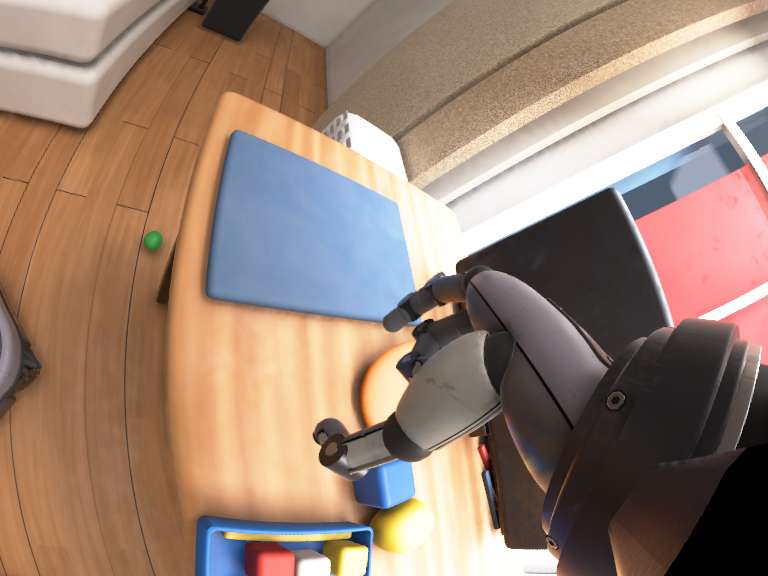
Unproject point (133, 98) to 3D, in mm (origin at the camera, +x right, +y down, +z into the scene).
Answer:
(-1112, -841, 877)

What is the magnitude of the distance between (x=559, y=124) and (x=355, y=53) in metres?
1.852

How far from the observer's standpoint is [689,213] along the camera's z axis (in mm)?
474

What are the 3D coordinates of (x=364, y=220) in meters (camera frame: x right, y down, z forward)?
(-0.027, -0.095, 0.431)

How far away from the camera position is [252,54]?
1.555 meters

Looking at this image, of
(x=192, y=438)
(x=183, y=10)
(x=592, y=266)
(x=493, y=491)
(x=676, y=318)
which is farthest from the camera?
(x=183, y=10)

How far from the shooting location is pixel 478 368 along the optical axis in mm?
75

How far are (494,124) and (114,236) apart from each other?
4.080 feet

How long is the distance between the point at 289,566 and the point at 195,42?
226.2 cm

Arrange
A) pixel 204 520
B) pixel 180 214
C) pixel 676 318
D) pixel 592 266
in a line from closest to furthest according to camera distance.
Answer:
pixel 204 520 → pixel 592 266 → pixel 676 318 → pixel 180 214

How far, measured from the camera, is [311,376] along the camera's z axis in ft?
0.989

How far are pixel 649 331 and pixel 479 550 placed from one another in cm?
42.7

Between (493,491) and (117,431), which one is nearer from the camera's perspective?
(493,491)

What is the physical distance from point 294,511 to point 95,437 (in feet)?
2.629

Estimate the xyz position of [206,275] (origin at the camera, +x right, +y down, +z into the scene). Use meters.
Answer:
(-0.164, -0.012, 0.256)

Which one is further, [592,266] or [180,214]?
[180,214]

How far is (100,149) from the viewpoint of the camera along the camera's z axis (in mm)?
742

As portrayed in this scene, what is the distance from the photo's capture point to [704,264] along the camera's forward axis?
44.1 cm

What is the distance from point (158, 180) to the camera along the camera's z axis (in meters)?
0.920

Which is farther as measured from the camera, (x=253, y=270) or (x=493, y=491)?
(x=493, y=491)

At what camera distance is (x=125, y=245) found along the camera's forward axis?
30.44 inches

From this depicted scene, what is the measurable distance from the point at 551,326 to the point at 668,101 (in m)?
1.106

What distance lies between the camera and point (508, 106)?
739mm
